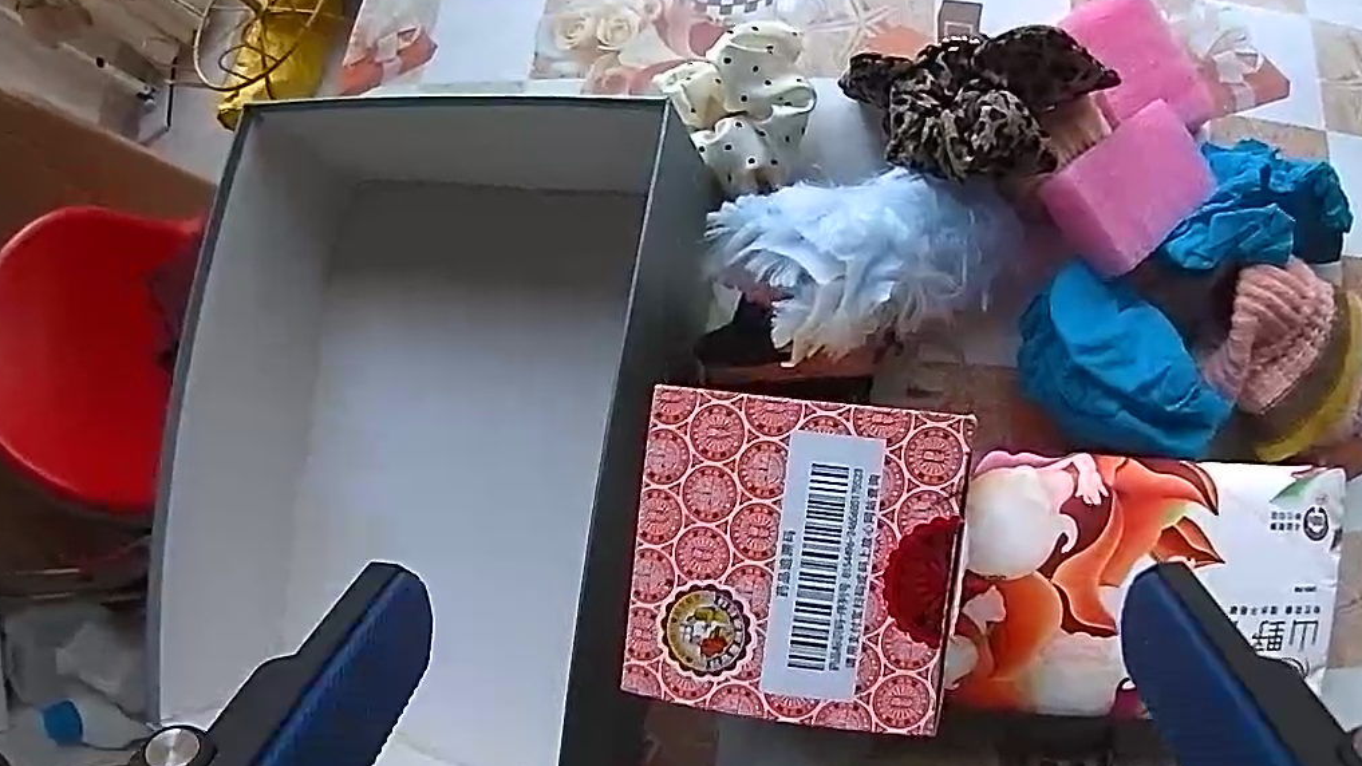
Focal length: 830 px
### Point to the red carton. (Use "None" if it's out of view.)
(796,563)

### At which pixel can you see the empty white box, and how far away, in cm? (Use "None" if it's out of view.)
(394,389), 36.1 cm

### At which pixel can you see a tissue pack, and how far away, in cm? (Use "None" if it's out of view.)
(1058,577), 25.0 cm

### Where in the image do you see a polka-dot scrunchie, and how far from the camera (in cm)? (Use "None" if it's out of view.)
(742,101), 31.7 cm

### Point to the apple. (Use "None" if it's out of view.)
None

